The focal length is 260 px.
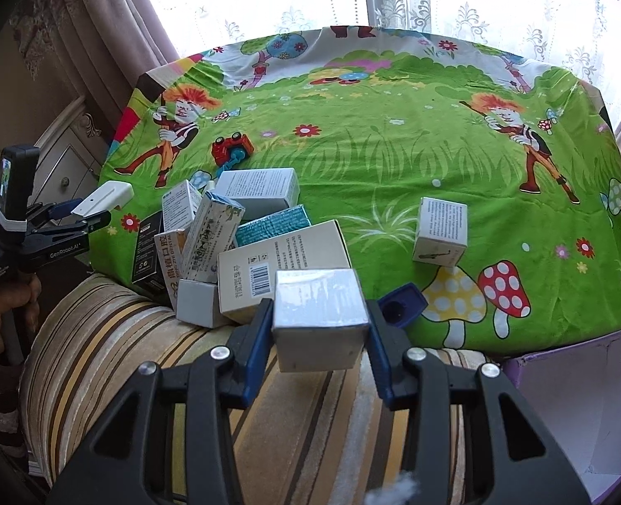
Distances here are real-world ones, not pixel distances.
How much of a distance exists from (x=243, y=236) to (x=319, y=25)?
66.3 cm

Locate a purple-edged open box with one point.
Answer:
(585, 395)

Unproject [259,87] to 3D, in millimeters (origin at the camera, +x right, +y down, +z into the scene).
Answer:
(-109, -340, 444)

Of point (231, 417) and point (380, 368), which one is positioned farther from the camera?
point (231, 417)

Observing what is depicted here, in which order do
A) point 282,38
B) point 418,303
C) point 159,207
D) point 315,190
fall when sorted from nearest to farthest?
1. point 418,303
2. point 315,190
3. point 159,207
4. point 282,38

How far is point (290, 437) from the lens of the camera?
4.12 inches

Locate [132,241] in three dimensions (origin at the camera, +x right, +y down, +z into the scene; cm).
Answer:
(-24.5, -1.1, 29.0)

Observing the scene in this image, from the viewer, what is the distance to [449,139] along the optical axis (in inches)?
10.75

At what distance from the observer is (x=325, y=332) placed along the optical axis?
99 mm

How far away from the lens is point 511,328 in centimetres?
16.1

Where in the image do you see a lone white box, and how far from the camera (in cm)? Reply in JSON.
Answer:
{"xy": [440, 231], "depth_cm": 17.6}

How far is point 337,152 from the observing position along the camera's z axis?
0.293m

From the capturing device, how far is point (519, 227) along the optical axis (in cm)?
19.9

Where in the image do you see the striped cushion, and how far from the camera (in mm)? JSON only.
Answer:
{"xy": [108, 333], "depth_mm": 162}

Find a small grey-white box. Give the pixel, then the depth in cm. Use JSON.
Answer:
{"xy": [320, 312], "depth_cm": 10.3}

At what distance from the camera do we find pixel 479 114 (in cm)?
29.2

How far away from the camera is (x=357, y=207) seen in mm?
248

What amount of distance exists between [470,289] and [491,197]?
0.114 meters

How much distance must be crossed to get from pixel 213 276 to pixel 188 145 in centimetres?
29.1

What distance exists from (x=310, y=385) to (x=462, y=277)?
6.07 inches

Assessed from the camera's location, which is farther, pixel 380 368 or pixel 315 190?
pixel 315 190

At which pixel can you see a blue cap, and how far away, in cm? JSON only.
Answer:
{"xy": [403, 306], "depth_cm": 17.3}
